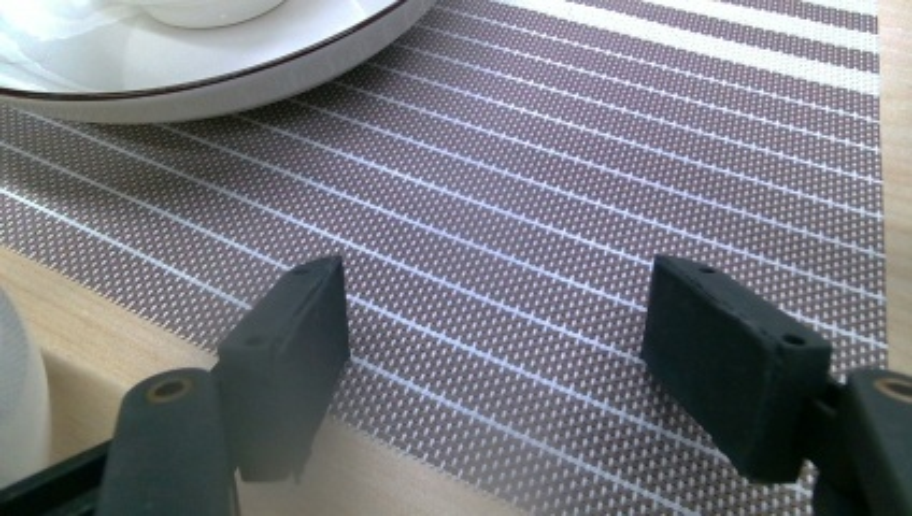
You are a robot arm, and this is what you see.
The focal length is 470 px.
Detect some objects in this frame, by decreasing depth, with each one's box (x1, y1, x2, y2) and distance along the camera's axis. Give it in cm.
white plate: [0, 0, 434, 123]; 14.8 cm
gray striped woven placemat: [0, 0, 886, 514]; 12.9 cm

